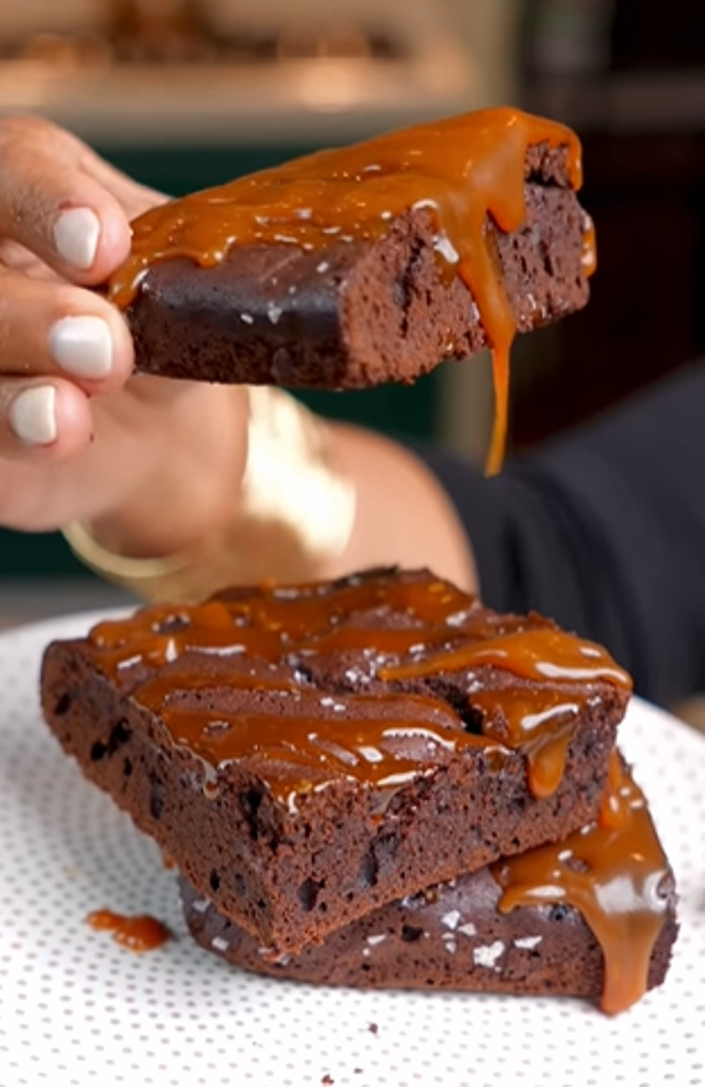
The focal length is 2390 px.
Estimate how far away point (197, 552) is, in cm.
42.2
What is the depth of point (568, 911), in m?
0.34
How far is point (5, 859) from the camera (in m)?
0.36
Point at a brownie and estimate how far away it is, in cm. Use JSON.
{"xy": [335, 742], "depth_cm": 32.1}
